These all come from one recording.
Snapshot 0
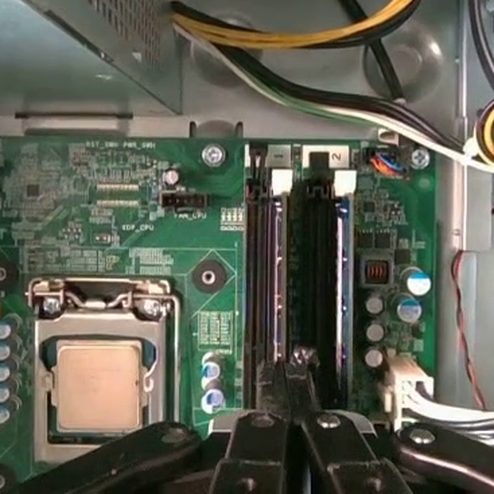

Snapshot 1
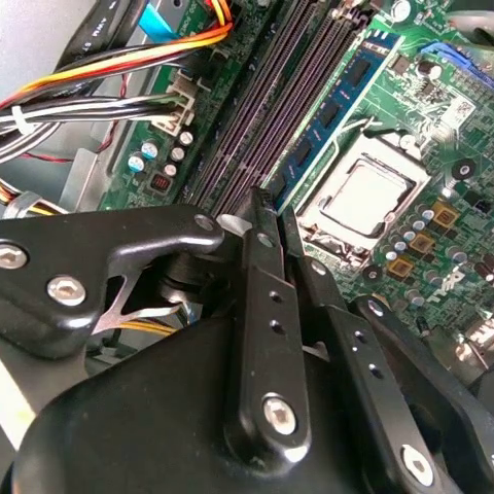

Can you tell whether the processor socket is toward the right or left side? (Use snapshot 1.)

right

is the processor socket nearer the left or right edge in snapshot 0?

left

